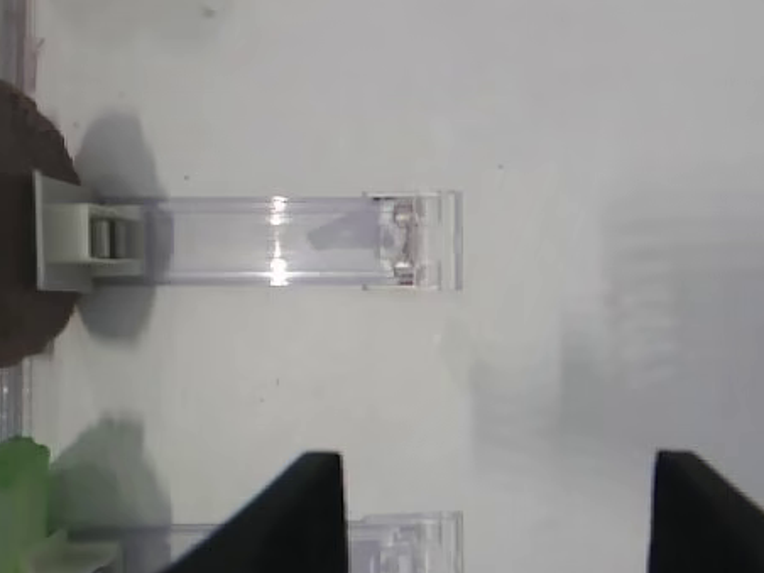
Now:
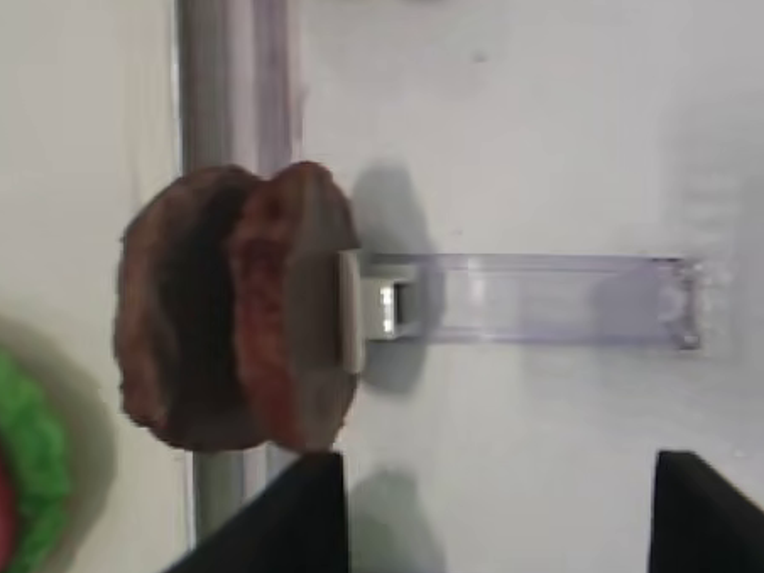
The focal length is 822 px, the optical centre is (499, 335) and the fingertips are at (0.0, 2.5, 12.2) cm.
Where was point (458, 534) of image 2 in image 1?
[188, 481]
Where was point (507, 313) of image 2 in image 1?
[233, 254]
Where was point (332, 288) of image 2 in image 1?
[27, 210]
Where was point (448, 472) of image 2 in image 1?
[175, 417]
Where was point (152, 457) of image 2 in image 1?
out of view
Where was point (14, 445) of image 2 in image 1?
out of view
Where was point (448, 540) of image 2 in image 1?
[176, 486]
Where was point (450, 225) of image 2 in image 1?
[178, 171]
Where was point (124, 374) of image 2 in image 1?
out of view
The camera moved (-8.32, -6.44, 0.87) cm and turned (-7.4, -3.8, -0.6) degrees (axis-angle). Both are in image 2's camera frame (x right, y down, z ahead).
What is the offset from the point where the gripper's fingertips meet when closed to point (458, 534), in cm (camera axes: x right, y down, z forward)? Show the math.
Match in image 1: (188, 481)
Lens distortion: small
Without the rotation = (188, 481) rotated by (7.4, 3.8, 0.6) degrees = (252, 368)
Parallax in x = 252 - 458 = -206 px
Pixels from centre = 252 - 499 = -247 px
Depth = (focal length * move right - pixels from centre * move ahead) / parallax = (822 * (-8.32) - (-247) * 0.87) / (-206) = (-6839.04 - (-214.89)) / (-206) = -6624.15 / (-206) = 32.2 cm
Right of the camera = (x - centre x) * depth / focal length = (458 - 499) * 32.2 / 822 = -1.6 cm
Down from the camera = (y - centre y) * depth / focal length = (534 - 335) * 32.2 / 822 = 7.8 cm
Offset = (right, down, depth) - fingertips = (-1.6, 7.8, 32.2) - (0.0, 2.5, 12.2) = (-1.6, 5.3, 20.0) cm
Between the fingers? no
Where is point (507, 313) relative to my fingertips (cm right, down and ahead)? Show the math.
Match in image 1: (233, 254)
Lens distortion: small
Without the rotation = (233, 254) rotated by (7.4, 3.8, 0.6) degrees = (289, 145)
Parallax in x = 289 - 507 = -218 px
Pixels from centre = 289 - 499 = -210 px
Depth = (focal length * move right - pixels from centre * move ahead) / parallax = (822 * (-8.32) - (-210) * 0.87) / (-218) = (-6839.04 - (-182.7)) / (-218) = -6656.34 / (-218) = 30.5 cm
Right of the camera = (x - centre x) * depth / focal length = (507 - 499) * 30.5 / 822 = 0.3 cm
Down from the camera = (y - centre y) * depth / focal length = (313 - 335) * 30.5 / 822 = -0.8 cm
Offset = (right, down, depth) - fingertips = (0.3, -0.8, 30.5) - (0.0, 2.5, 12.2) = (0.3, -3.3, 18.3) cm
Between the fingers? no
